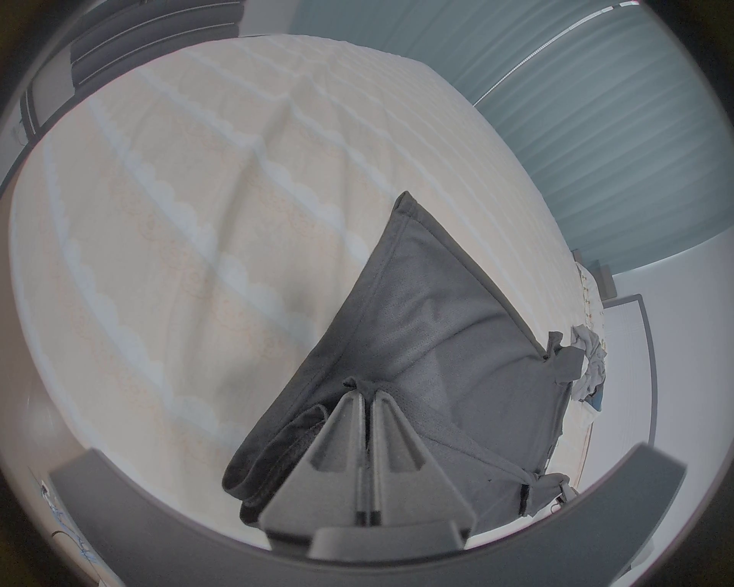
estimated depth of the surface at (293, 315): 0.118 meters
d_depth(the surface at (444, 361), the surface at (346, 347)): 0.031 meters
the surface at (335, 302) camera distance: 0.133 meters
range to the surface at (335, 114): 0.180 meters
